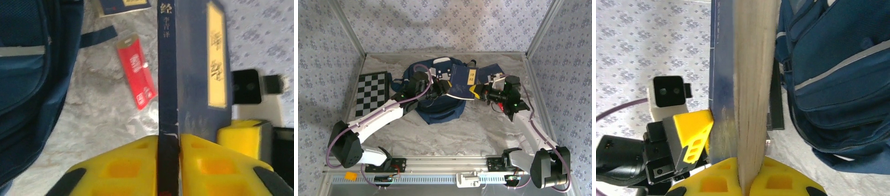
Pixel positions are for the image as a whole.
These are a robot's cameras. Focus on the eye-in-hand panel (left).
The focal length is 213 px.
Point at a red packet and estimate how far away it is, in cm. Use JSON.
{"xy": [136, 69], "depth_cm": 48.0}
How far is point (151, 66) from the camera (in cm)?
55.1
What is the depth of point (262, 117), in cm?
23.6
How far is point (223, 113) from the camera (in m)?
0.186
